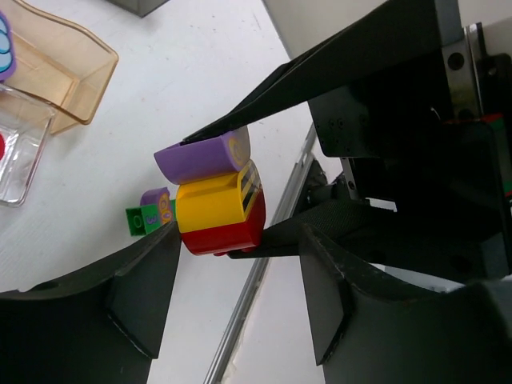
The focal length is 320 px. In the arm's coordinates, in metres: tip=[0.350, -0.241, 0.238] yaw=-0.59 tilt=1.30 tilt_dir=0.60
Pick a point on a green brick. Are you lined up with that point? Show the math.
Green brick: at (142, 218)
Spot straight below the gripper: (238, 230)
Offset right in the picture ≈ 0.080 m, ignoring height (the point only appears left of the landing spot because of the viewpoint)
Offset up in the picture ≈ 0.035 m
Picture right, in the arm's axes = (cos(yaw), sin(yaw)) = (cos(-0.59), sin(-0.59)) = (0.831, -0.556)
Picture up, in the arm's axes = (-sin(yaw), cos(yaw)) = (0.556, 0.831)
Move = offset right × picture right + offset up × picture up = 0.080 × (0.831, -0.556) + 0.035 × (0.556, 0.831) = (0.086, -0.015) m
Target = tip + move = (0.350, -0.241) + (0.086, -0.015) = (0.436, -0.256) m
Distance to move = √(0.086² + (-0.015)²) = 0.087 m
Lined up (within 0.02 m)? 0.087 ≥ 0.02, so no
